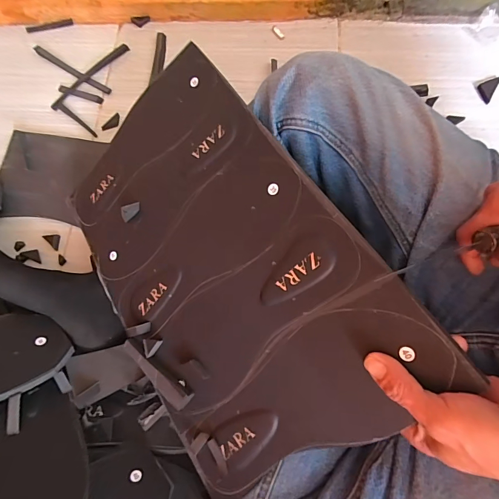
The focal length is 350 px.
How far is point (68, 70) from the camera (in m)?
0.62
